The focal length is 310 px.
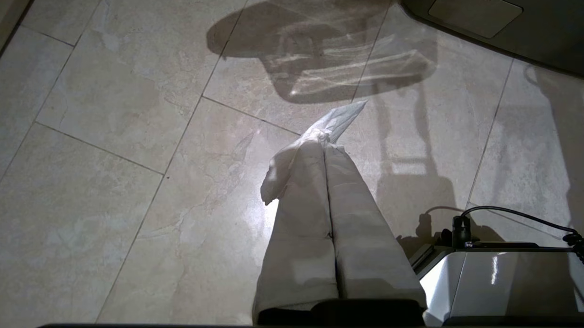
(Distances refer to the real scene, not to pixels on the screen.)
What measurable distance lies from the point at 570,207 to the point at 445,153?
32.7cm

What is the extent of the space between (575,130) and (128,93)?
3.691ft

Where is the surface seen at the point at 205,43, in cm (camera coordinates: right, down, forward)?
(-22.0, -30.7, 79.5)

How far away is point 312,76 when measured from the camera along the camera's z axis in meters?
0.785

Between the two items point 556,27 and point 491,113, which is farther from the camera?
point 491,113

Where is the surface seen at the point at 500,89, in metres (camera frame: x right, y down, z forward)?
(0.533, -0.191, 0.780)

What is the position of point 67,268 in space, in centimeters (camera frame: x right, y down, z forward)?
(-52.8, 24.7, 72.8)

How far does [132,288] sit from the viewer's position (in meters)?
0.722

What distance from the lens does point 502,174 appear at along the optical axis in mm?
752

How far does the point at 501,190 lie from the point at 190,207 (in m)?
0.757

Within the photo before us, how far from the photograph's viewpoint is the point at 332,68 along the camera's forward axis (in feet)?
2.584

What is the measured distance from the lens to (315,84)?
0.782 metres

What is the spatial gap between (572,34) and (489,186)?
1.199 ft

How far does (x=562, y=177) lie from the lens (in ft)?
2.461

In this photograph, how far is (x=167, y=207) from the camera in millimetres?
746

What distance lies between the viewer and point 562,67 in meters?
0.757

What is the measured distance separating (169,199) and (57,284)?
32.3 centimetres

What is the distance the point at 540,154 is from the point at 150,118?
0.972m

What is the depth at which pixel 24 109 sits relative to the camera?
77.3 cm

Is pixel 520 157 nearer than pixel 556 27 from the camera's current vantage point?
No
